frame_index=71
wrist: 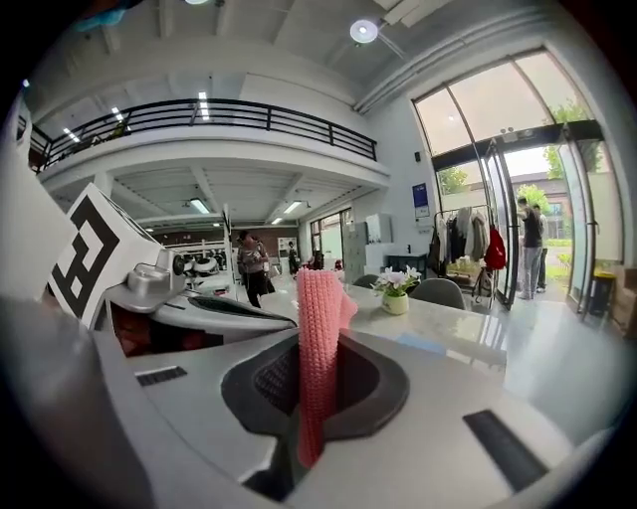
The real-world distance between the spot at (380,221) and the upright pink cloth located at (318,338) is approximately 3.5 metres.
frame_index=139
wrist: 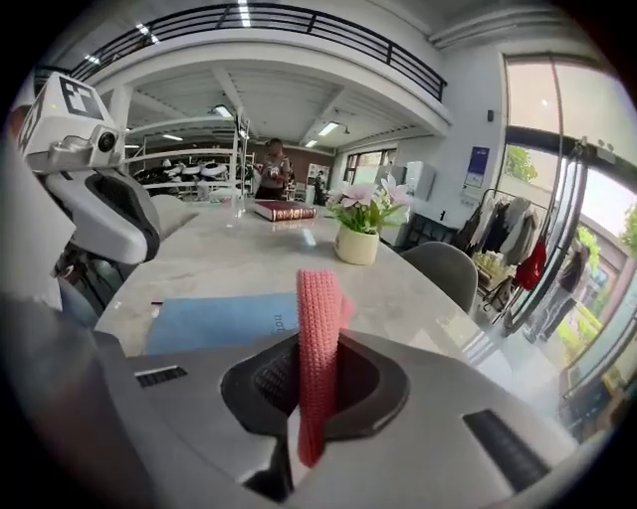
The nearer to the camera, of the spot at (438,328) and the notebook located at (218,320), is the notebook located at (218,320).
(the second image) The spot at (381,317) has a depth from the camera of 0.2 metres.
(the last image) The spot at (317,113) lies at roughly 2.9 metres from the camera.
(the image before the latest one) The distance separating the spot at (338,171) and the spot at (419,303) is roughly 2.6 metres.
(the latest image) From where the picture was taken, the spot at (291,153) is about 5.0 metres away.
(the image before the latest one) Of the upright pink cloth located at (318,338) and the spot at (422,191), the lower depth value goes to the upright pink cloth located at (318,338).
